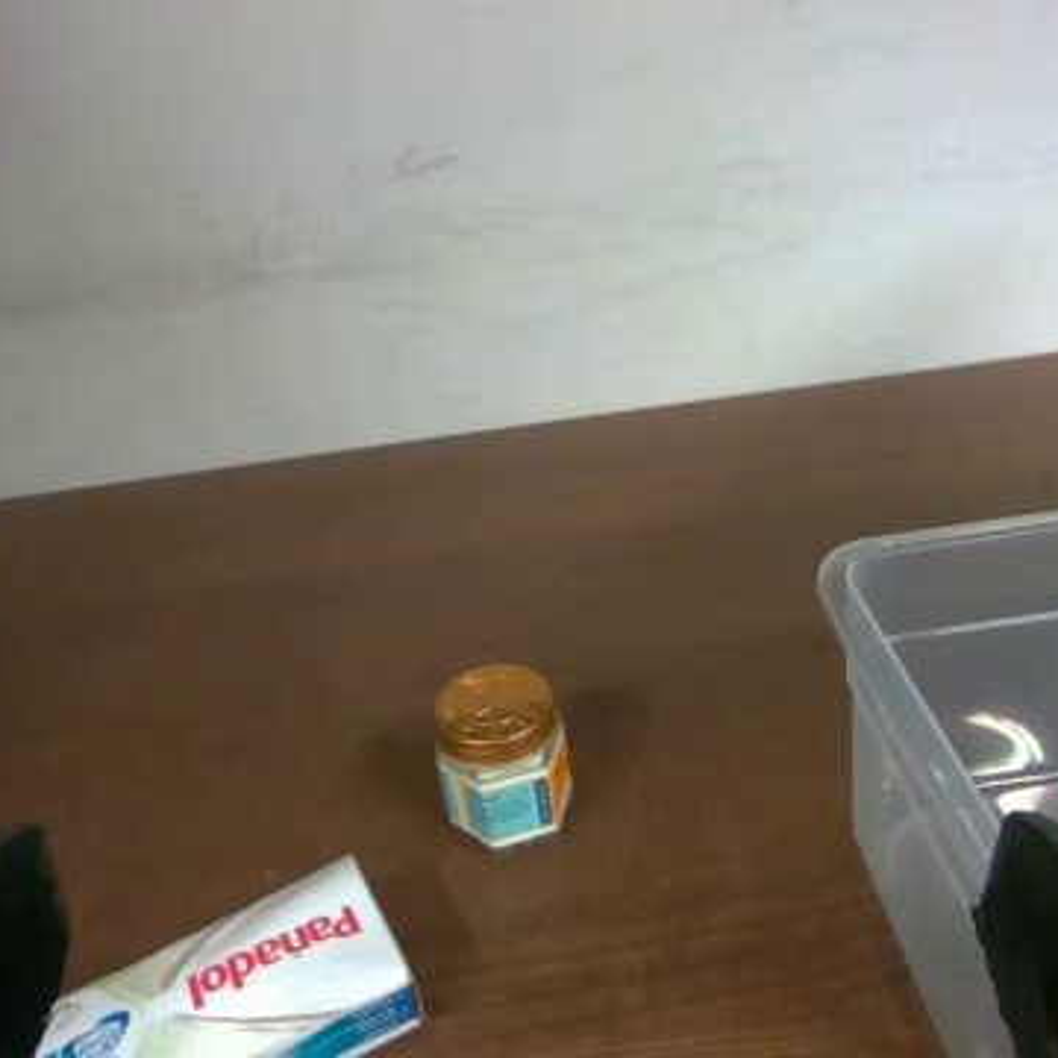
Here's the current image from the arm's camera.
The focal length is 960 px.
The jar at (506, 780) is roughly 4 centimetres across.
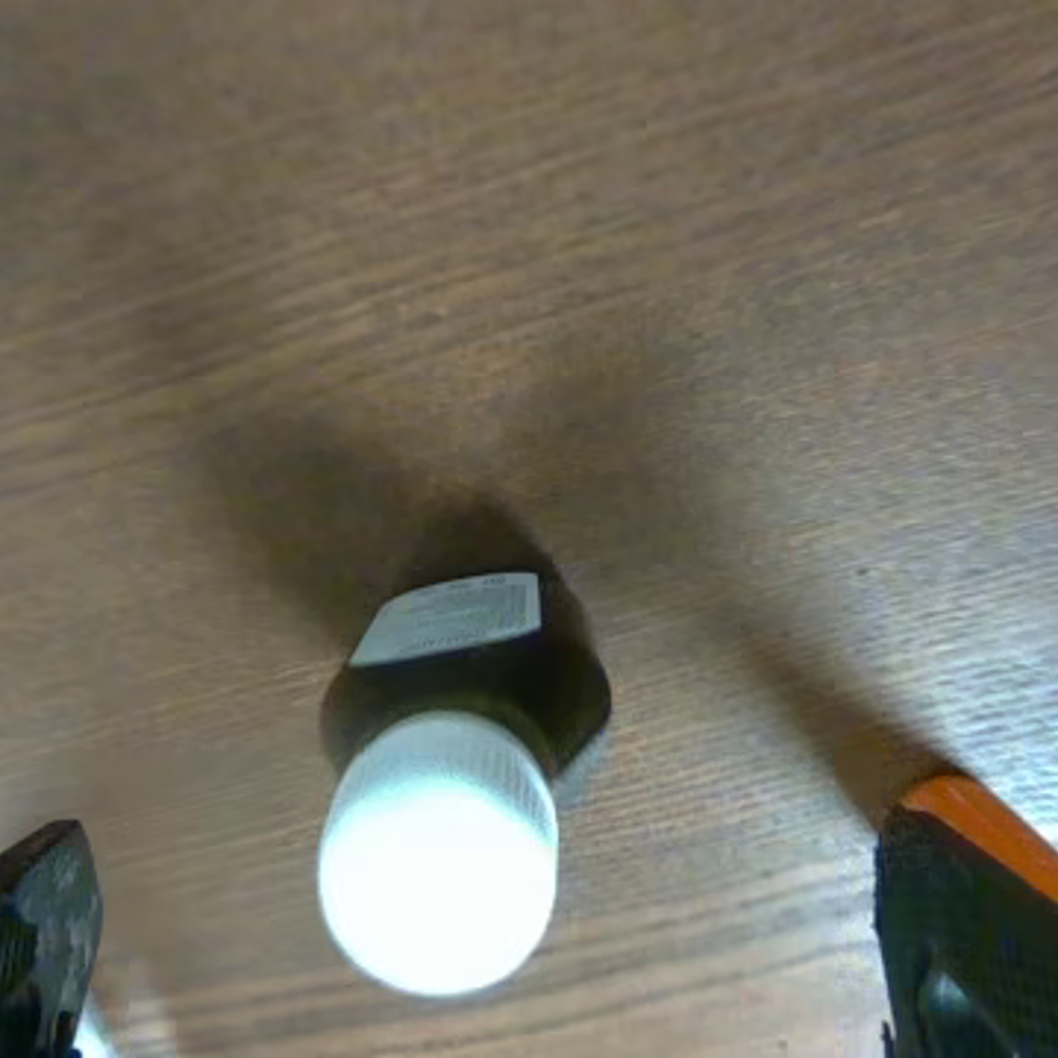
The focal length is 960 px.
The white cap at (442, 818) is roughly 3 centimetres across.
